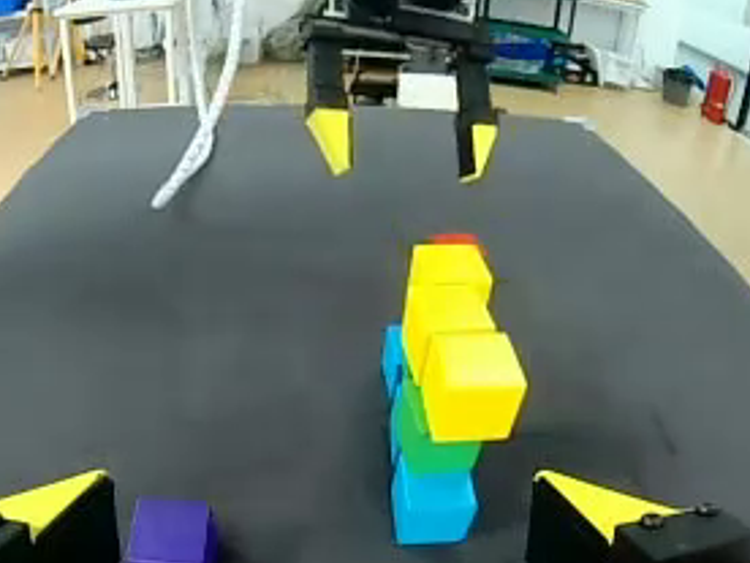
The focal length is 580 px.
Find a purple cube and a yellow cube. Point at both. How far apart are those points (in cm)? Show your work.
Purple cube: pixel (172, 550), depth ≈ 19.1 cm
Yellow cube: pixel (474, 379), depth ≈ 19.4 cm
Offset in the image plane ≈ 12.8 cm
Depth offset = 19.4 - 19.1 = 0.3 cm
Straight-line distance = √(offset in the image plane² + depth offset²) = √(12.8² + 0.3²) = 12.8 cm
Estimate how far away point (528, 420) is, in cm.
29.4
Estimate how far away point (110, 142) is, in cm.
59.5
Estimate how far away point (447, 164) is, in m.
0.57
